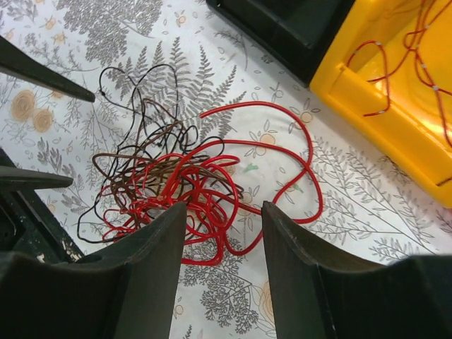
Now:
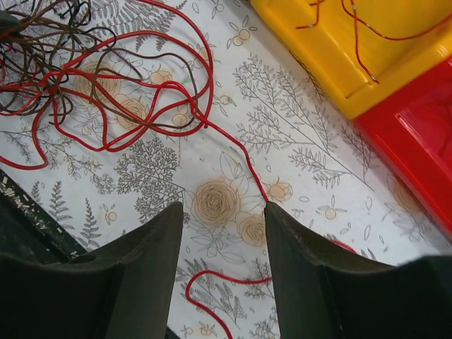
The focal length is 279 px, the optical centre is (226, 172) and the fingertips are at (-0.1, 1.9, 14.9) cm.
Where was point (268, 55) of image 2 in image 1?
[335, 136]
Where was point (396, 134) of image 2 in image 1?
out of view
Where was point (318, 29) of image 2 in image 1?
[391, 112]
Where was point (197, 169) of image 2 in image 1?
[264, 262]
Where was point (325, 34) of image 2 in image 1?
[400, 115]
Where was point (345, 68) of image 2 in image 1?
[432, 152]
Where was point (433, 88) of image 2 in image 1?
out of view
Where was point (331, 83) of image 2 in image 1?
[415, 169]
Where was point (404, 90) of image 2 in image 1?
out of view
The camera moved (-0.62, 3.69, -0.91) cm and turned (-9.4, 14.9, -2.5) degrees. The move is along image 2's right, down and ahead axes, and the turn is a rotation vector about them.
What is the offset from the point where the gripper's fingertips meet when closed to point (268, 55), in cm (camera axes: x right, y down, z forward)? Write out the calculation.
Match in image 1: (335, 136)
Lens distortion: small
With the camera's turn undone = (335, 136) rotated by (9.4, -14.9, 2.5) degrees = (262, 95)
Parallax in y = 95 − 55 = 40 px
Pixels from centre = 95 − 172 = -77 px
Depth = (focal length × move down − pixels from centre × move ahead) ÷ parallax = (279 × 3.69 − (-77) × (-0.91)) ÷ 40 = (1029.51 − 70.07) ÷ 40 = 959.44 ÷ 40 = 24.0 cm
Right of the camera ≈ 3.7 cm
Down from the camera ≈ -10.2 cm
From the fingertips = (right, down, depth) − fingertips = (3.7, -10.2, 24.0) − (-0.1, 1.9, 14.9) = (3.8, -12.1, 9.1) cm
Is that point where the fingertips would close? no
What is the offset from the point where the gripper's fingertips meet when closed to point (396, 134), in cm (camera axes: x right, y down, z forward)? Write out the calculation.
Match in image 1: out of view, so can't triangulate
Depth ≈ 19.1 cm
Right of the camera ≈ 11.8 cm
Down from the camera ≈ -2.6 cm
From the fingertips = (right, down, depth) − fingertips = (11.8, -2.6, 19.1) − (-0.1, 1.9, 14.9) = (11.9, -4.5, 4.2) cm
Is that point where the fingertips would close? no
